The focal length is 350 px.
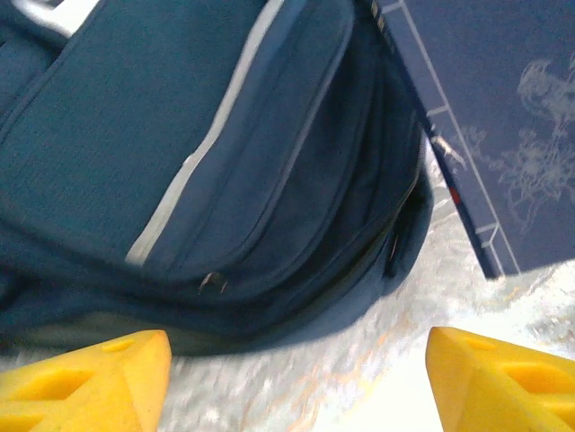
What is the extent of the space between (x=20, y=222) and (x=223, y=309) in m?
0.109

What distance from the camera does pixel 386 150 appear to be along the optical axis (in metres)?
0.216

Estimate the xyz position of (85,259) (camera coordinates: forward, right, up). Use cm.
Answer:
(16.9, -9.6, -2.1)

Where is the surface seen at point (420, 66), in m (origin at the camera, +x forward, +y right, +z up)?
(0.130, 0.050, 0.055)

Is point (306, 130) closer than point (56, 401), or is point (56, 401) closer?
point (56, 401)

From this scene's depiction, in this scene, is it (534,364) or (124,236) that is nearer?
(534,364)

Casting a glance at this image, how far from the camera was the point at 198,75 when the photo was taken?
211 millimetres

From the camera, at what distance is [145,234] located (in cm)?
17.4

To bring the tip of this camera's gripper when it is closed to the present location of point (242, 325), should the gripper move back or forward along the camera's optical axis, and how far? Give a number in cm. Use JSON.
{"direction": "forward", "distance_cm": 8.5}

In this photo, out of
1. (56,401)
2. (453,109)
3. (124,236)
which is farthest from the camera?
(124,236)

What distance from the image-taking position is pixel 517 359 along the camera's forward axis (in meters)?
0.070

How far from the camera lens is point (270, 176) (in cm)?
19.4

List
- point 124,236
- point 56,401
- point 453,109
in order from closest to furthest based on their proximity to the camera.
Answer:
point 56,401, point 453,109, point 124,236

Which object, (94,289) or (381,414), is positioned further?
(381,414)

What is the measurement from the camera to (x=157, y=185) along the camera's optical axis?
184mm

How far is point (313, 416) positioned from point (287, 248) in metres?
0.112

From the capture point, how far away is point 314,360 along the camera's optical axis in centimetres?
23.0

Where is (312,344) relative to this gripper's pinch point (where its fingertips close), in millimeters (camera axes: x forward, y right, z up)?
(142, 16, -51)

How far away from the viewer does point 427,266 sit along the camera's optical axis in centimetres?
27.0

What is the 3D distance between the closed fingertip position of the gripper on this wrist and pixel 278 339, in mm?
92

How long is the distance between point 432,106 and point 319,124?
0.305ft

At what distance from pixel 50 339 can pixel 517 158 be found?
0.222 metres

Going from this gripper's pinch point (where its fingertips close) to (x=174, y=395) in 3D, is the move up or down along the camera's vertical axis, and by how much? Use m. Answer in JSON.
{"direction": "down", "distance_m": 0.072}

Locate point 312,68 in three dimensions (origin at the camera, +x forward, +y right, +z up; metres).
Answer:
(0.218, 0.017, 0.091)

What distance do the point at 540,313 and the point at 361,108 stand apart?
0.213 m

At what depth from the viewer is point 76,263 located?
0.168 metres
